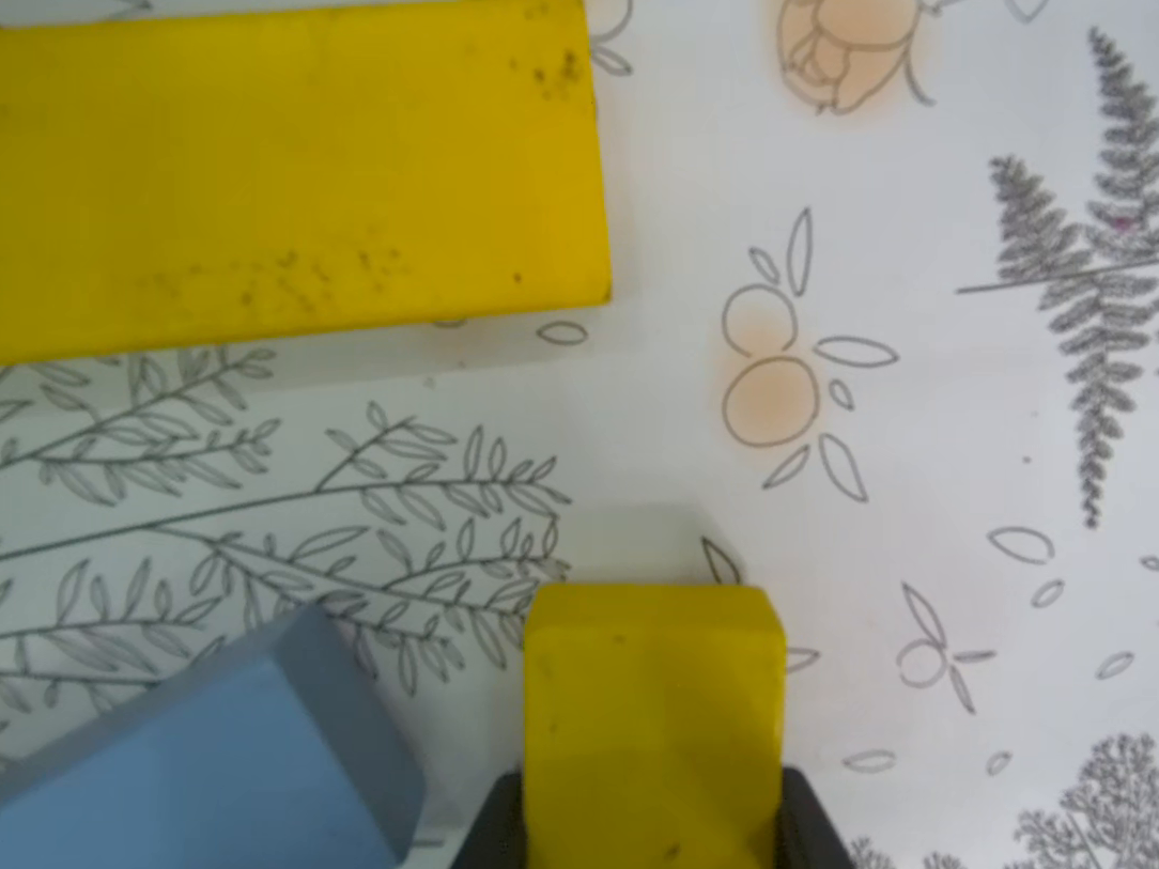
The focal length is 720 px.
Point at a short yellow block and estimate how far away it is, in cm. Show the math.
Pixel: (650, 683)
Endpoints: (526, 813), (776, 813)
Size in pixels = 776 − 526 = 250 px
Actual size ≈ 2.8 cm
Depth = focal length × actual size / size in pixels = 720 × 2.8 / 250 = 8.1 cm
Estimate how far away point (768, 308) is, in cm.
9.2
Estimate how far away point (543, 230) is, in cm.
7.4
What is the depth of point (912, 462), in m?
0.097
